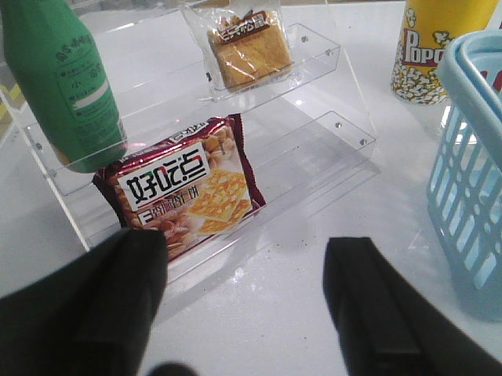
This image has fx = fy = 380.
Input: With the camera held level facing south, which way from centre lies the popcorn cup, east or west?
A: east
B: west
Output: B
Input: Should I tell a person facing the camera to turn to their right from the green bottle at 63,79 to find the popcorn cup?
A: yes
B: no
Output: B
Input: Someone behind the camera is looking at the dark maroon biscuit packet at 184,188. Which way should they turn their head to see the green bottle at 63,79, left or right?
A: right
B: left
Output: B
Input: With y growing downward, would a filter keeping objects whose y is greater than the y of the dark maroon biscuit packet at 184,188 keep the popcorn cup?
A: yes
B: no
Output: B
